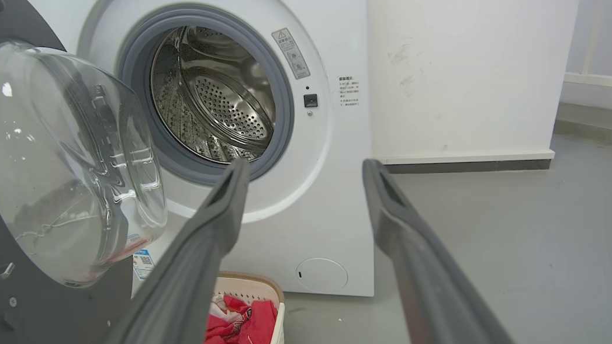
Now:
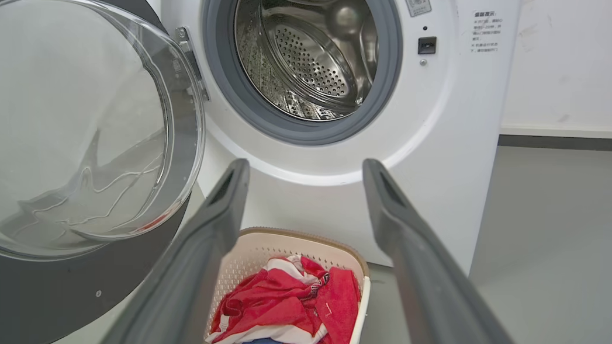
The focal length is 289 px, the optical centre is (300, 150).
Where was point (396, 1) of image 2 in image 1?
[283, 67]
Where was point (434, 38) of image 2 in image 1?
[315, 95]
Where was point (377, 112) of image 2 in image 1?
[280, 154]
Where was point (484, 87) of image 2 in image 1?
[355, 131]
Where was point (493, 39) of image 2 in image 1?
[354, 96]
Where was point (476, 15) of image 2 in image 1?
[340, 79]
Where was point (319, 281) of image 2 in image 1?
[242, 317]
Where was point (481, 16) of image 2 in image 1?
[343, 79]
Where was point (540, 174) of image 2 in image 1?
[432, 196]
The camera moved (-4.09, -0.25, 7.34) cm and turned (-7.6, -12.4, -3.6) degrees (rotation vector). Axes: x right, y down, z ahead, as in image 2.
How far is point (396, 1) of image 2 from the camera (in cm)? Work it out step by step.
Match in image 1: (283, 67)
Lens distortion: small
With the camera's turn undone = (283, 67) rotated by (7.6, 12.4, 3.6) degrees = (354, 23)
Parallax in x = 354 - 396 = -42 px
Pixels from centre = 354 - 300 = 54 px
Depth = (focal length * move right - pixels from centre * move ahead) / parallax = (289 * (-4.09) - 54 * 7.34) / (-42) = (-1182.01 - 396.36) / (-42) = -1578.37 / (-42) = 37.6 cm
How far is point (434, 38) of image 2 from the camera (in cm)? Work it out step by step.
Match in image 1: (315, 95)
Lens distortion: small
With the camera's turn undone = (315, 95) rotated by (7.6, 12.4, 3.6) degrees = (386, 54)
Parallax in x = 386 - 434 = -48 px
Pixels from centre = 386 - 300 = 86 px
Depth = (focal length * move right - pixels from centre * move ahead) / parallax = (289 * (-4.09) - 86 * 7.34) / (-48) = (-1182.01 - 631.24) / (-48) = -1813.25 / (-48) = 37.8 cm
